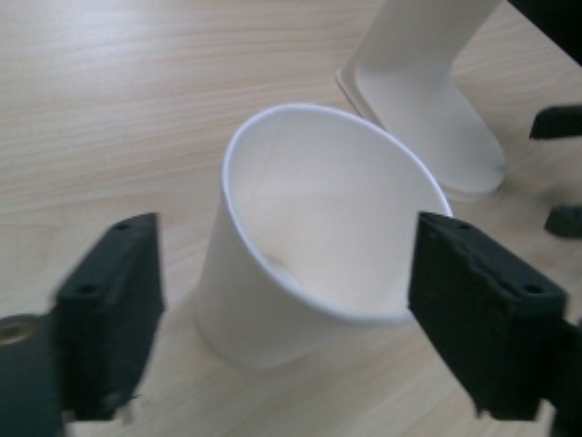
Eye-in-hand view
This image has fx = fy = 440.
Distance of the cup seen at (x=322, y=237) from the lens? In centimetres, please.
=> 19.0
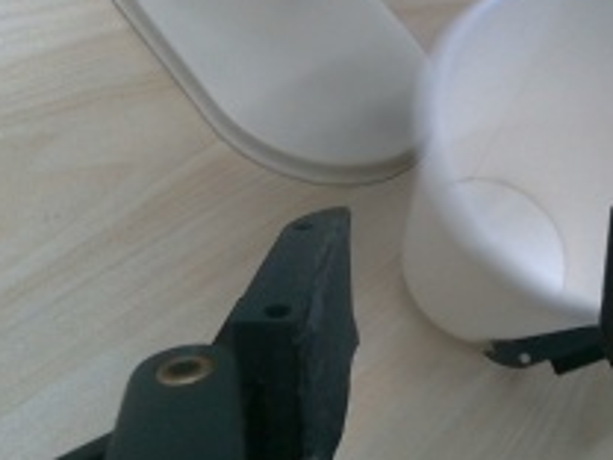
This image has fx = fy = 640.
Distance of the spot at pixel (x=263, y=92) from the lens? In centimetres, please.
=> 23.9
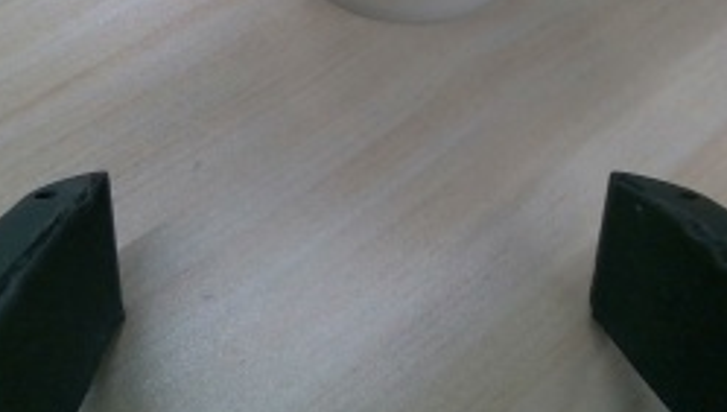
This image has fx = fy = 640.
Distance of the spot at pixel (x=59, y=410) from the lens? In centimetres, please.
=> 7.1
